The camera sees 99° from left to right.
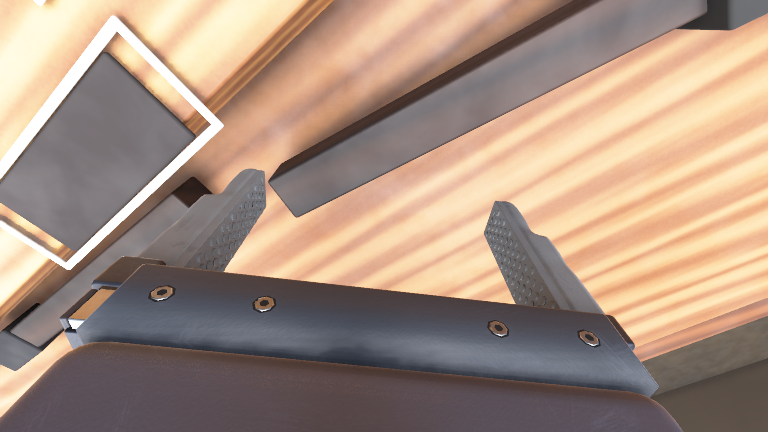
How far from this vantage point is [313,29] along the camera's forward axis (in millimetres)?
194

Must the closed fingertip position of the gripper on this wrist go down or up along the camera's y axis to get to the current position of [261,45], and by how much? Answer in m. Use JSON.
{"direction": "up", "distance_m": 0.064}

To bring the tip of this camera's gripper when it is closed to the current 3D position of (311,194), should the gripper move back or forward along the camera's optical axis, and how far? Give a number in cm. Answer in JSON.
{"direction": "forward", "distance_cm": 3.8}

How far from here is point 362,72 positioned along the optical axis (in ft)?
0.675

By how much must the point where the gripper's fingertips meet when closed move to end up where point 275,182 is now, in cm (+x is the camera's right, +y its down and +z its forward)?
(-6.3, -1.4, 3.4)

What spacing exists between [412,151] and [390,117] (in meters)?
0.023

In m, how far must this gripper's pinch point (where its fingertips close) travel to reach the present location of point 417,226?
0.104

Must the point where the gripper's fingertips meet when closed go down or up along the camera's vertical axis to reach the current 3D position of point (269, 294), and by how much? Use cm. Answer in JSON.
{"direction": "down", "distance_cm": 2.3}

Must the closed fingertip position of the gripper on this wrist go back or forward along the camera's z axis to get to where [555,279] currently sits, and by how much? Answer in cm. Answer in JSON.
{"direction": "back", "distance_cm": 5.3}

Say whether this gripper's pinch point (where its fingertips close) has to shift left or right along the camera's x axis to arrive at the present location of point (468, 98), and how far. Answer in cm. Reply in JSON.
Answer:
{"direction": "right", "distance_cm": 4.6}

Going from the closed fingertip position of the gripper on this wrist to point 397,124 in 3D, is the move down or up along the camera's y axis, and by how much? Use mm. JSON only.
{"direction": "up", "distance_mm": 44}

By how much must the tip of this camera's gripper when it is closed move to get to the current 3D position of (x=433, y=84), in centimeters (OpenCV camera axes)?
(2.9, -6.6, 1.7)

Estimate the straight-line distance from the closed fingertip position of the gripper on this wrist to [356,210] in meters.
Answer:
0.094

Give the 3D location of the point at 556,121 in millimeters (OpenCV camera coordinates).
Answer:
(115, -63, 220)

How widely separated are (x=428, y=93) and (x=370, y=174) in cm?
5.5

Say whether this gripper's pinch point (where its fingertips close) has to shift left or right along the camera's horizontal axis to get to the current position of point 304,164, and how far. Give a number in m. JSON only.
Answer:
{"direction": "left", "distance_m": 0.044}

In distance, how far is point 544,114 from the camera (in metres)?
0.218

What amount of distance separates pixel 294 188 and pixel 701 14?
221 mm

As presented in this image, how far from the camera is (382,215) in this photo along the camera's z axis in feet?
0.846

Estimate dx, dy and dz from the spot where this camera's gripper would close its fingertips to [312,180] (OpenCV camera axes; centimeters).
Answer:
(-4.1, -1.5, 3.4)
